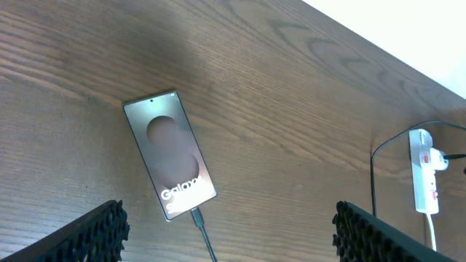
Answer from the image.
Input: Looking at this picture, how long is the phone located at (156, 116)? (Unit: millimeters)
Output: 161 millimeters.
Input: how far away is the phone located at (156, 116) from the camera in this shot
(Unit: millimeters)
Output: 321 millimeters.
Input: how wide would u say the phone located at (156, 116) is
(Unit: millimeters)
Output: 74 millimeters.
